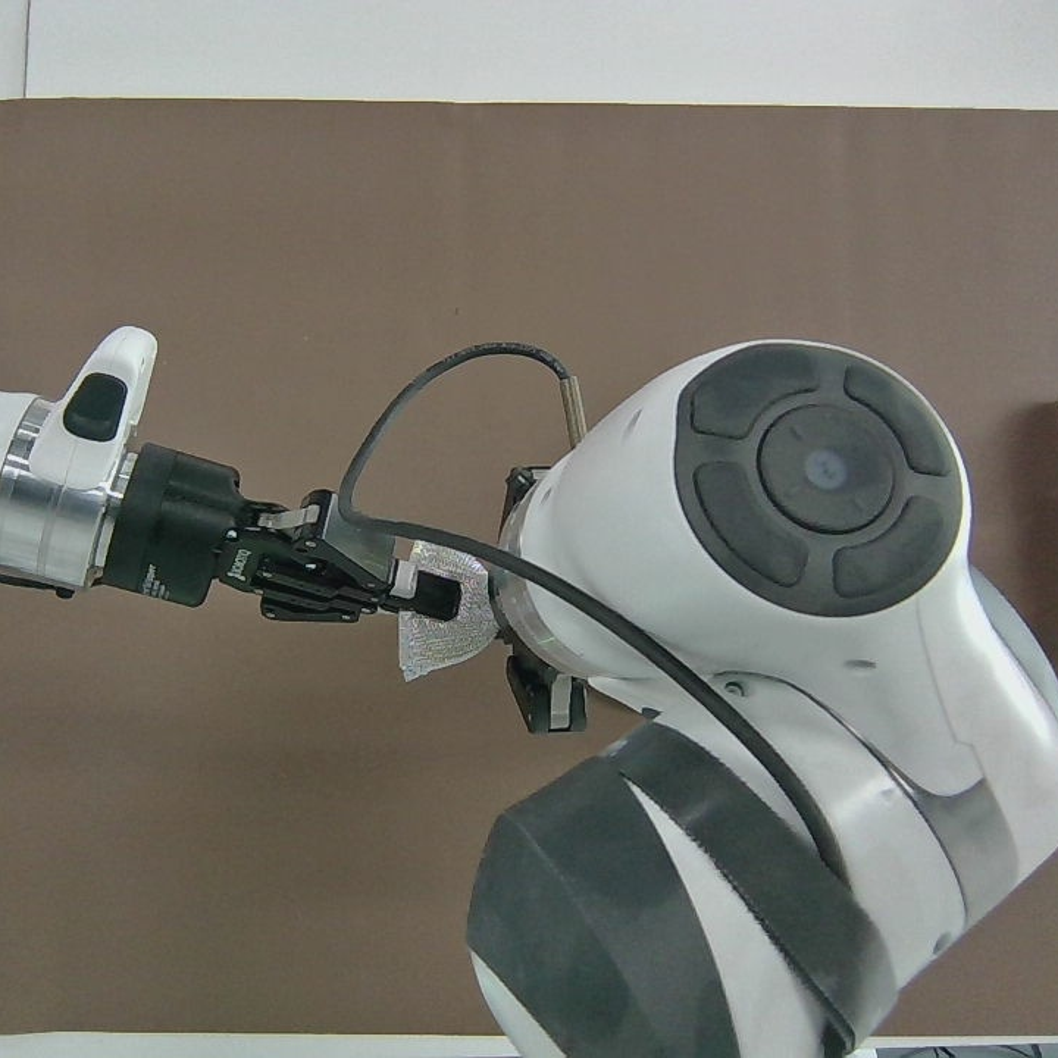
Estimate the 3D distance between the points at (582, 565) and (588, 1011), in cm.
11.3
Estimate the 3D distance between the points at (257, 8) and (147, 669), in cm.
60.1
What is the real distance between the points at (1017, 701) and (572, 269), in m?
0.685
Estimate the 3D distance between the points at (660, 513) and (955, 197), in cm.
81.3
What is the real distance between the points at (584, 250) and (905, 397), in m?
0.679
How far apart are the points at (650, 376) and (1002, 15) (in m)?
0.470
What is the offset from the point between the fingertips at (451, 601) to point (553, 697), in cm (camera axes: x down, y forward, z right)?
4.1, -6.6, 4.8
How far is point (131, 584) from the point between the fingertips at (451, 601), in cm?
16.6
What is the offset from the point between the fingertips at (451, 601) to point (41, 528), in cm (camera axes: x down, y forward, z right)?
-4.0, -8.3, -18.8
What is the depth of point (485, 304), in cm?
88.2
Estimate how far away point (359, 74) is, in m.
0.908
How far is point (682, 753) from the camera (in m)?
0.273
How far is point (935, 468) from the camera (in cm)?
23.6
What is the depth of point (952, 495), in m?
0.236
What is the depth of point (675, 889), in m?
0.245
